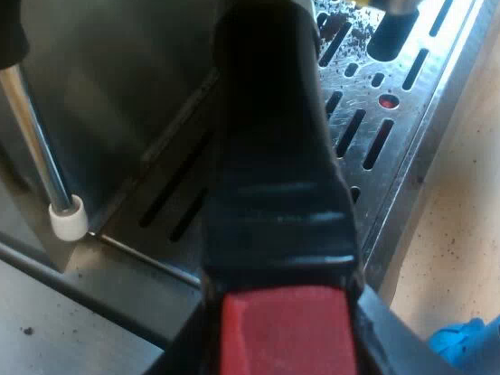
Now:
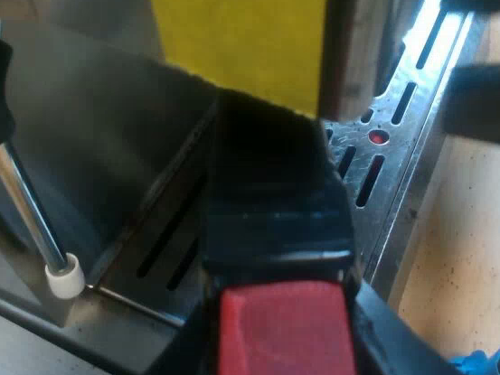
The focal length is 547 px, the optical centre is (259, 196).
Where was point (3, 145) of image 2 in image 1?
[15, 68]
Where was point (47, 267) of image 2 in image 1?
[51, 206]
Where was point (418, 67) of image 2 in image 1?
[431, 34]
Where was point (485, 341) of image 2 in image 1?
[483, 310]
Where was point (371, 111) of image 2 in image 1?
[382, 75]
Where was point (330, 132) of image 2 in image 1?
[339, 95]
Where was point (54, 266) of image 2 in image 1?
[59, 205]
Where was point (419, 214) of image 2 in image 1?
[425, 180]
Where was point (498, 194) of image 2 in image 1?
out of view
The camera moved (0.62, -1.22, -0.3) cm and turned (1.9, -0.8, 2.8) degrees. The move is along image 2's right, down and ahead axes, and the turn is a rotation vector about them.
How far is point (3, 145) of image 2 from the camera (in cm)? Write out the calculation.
Same point in image 1: (15, 68)
Lens distortion: small
With the camera's turn undone = (15, 68) rotated by (-1.9, 0.8, -2.8) degrees = (20, 99)
Parallax in y = 99 − 145 = -46 px
Pixels from centre = 99 − 196 = -97 px
Depth = (focal length × move down − pixels from centre × move ahead) / parallax = (547 × (-1.22) − (-97) × (-0.3)) / (-46) = (-667.34 − 29.1) / (-46) = -696.44 / (-46) = 15.1 cm
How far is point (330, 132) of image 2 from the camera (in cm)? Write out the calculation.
Same point in image 1: (339, 95)
Lens distortion: small
With the camera's turn undone = (339, 95) rotated by (-1.9, 0.8, -2.8) degrees = (342, 110)
Parallax in y = 110 − 132 = -22 px
Pixels from centre = 110 − 196 = -86 px
Depth = (focal length × move down − pixels from centre × move ahead) / parallax = (547 × (-1.22) − (-86) × (-0.3)) / (-22) = (-667.34 − 25.8) / (-22) = -693.14 / (-22) = 31.5 cm
